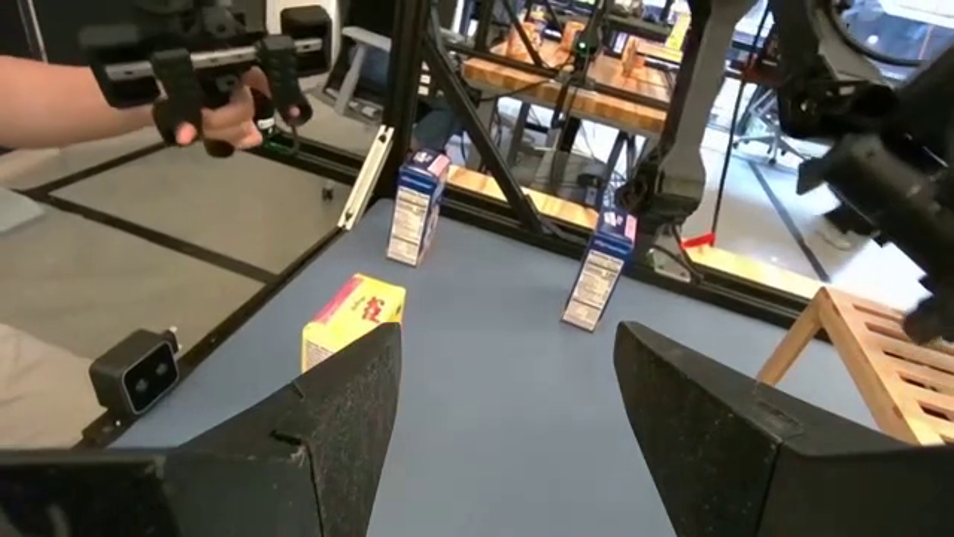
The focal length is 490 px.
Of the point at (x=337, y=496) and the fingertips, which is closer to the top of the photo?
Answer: the fingertips
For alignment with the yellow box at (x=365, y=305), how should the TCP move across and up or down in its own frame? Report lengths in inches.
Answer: 3.2 left, then 3.3 down
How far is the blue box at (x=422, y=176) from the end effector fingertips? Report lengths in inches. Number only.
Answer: 16.4
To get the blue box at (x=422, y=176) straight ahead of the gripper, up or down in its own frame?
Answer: down
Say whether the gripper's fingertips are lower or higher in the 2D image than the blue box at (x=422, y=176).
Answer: lower
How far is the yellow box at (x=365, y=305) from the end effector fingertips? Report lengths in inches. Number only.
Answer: 8.8
